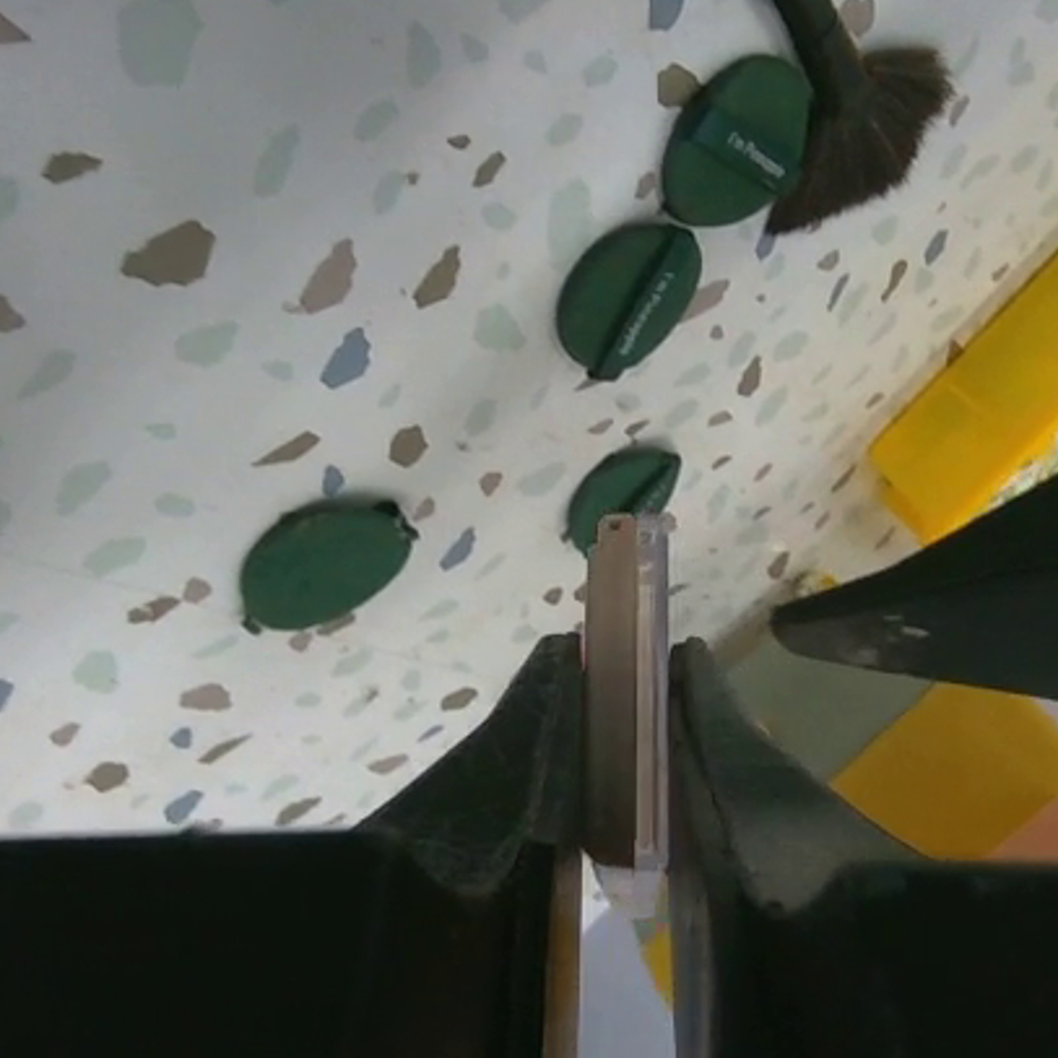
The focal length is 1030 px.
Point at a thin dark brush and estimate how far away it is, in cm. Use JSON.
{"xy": [864, 144], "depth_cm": 31.8}
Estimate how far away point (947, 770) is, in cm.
48.0
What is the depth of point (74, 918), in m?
0.032
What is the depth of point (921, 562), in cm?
20.8
